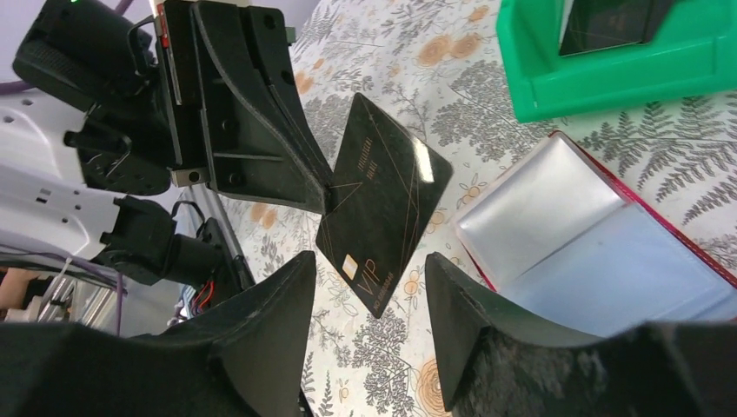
1. What's the camera-distance offset of point (171, 248) beyond point (646, 160)?
24.3 centimeters
2. Quick one: point (674, 233) or point (422, 266), which is farther out from the camera?
Point (422, 266)
3. i need the depth for point (289, 137)
18.3 centimeters
4. So how far away from us is point (450, 340) in this picture?
10.1 centimeters
5. How far does point (245, 60) lie from the point of view of this shot?
19.3 centimeters
6. From point (674, 233), how far is point (289, 137)?
21.1 centimeters
